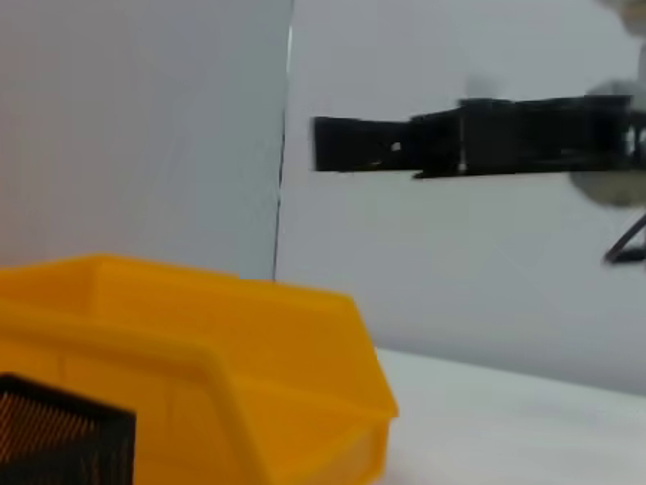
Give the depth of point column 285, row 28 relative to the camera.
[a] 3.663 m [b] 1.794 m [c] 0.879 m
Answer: c
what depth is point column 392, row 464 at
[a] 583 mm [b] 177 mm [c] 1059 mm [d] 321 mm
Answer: a
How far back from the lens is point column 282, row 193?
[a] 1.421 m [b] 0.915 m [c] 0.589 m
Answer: b
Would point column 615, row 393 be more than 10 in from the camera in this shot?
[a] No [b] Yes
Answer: b
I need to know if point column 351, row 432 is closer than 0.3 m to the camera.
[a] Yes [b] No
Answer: b
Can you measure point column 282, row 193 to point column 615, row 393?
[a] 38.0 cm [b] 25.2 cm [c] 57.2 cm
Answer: a
